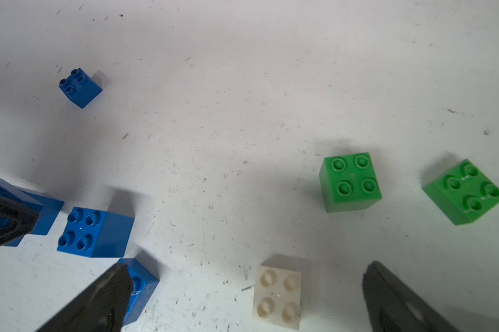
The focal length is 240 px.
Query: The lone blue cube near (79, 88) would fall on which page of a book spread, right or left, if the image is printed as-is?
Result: left
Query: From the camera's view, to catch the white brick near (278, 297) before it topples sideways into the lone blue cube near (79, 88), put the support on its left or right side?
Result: left
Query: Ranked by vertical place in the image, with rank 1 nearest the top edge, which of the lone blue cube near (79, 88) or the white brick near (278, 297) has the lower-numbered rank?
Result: the lone blue cube
